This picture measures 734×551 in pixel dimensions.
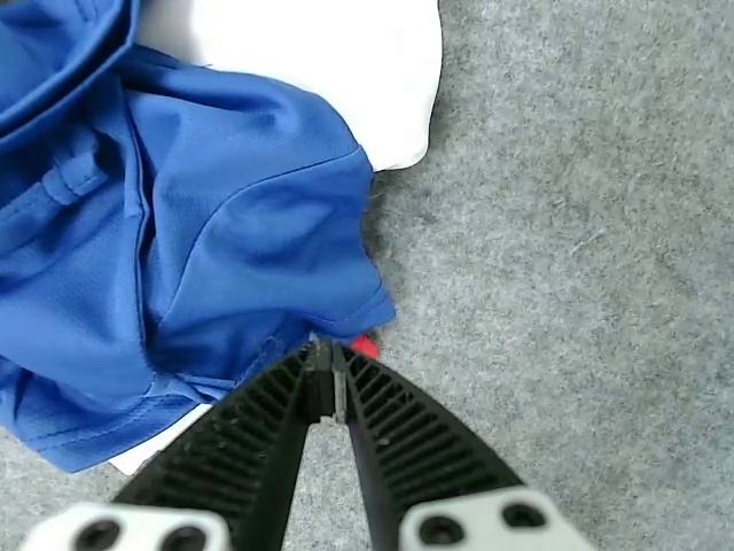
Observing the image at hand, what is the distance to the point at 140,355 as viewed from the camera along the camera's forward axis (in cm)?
16.2

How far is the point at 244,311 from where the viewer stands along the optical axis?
0.186m

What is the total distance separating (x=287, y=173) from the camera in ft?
0.573

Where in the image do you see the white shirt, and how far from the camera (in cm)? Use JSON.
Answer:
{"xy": [334, 59], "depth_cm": 18.9}

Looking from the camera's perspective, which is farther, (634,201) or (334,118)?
(634,201)

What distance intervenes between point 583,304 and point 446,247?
0.242 feet

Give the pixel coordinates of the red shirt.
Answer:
(364,346)

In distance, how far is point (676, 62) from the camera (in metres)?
0.235

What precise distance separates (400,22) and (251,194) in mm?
86

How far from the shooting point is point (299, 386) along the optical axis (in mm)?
113

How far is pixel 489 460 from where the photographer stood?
0.283ft

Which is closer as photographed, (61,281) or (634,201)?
(61,281)

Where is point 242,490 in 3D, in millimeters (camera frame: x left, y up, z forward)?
(17, -34, 81)

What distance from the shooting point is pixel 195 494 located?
0.080 m

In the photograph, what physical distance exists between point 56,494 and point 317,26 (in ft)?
0.894

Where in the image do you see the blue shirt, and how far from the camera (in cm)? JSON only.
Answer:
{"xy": [173, 230], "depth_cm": 16.6}

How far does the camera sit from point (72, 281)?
164mm

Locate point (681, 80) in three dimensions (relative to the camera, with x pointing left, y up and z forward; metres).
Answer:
(-0.149, 0.085, 0.236)

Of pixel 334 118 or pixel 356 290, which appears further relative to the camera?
pixel 356 290

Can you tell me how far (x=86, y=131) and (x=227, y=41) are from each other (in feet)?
0.192
